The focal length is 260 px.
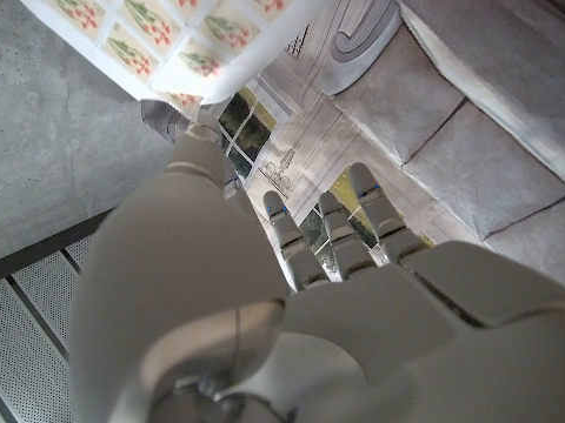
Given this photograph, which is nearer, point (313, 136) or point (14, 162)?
point (313, 136)

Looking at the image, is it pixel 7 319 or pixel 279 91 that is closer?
pixel 279 91

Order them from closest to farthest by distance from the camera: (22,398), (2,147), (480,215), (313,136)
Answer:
(480,215) < (313,136) < (2,147) < (22,398)

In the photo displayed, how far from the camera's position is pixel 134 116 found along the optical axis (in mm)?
1022

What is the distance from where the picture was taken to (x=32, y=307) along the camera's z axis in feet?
3.13

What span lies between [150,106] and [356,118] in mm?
739

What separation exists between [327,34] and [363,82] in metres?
0.11

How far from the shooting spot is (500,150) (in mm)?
416

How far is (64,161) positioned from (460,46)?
3.816ft

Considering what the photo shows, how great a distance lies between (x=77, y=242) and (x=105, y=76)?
725 millimetres

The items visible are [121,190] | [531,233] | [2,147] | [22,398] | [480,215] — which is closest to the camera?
[531,233]

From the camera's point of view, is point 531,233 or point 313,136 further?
point 313,136

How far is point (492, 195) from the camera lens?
0.45 m

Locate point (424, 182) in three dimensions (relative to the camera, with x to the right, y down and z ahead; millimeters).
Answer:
(262, -49, 502)

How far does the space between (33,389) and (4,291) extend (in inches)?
14.10

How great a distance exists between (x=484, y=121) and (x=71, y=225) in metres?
1.50

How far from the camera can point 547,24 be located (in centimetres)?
34.5

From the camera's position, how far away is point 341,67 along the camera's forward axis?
0.52 meters

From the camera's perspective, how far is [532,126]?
14.88 inches

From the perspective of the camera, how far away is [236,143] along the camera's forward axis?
682mm

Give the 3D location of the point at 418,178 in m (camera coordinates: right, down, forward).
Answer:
(0.252, -0.057, 0.504)

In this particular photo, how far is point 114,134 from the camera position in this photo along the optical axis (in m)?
1.00

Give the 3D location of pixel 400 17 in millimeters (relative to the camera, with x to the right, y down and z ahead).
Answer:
(185, -282, 430)
